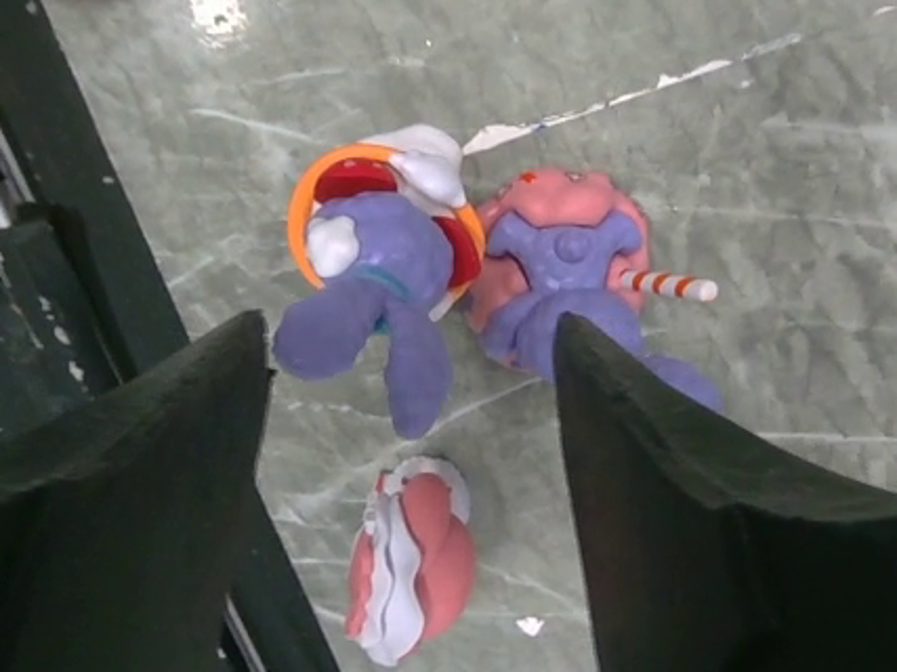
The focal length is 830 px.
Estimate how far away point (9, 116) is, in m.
0.258
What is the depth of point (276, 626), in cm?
30.3
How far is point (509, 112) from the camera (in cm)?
25.5
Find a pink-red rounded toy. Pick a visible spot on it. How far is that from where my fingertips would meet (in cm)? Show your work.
Where the fingertips would meet: pixel (408, 333), depth ≈ 14.9 cm
Pink-red rounded toy: pixel (412, 561), depth ≈ 22.9 cm
Ahead = object depth − fingertip depth = 22.9 − 14.9 = 8.0 cm
Right of the fingertips ≈ -0.2 cm
Down from the fingertips ≈ 7.4 cm
Distance = √(ahead² + right² + down²) = √(8.0² + (-0.2)² + 7.4²) = 10.9 cm
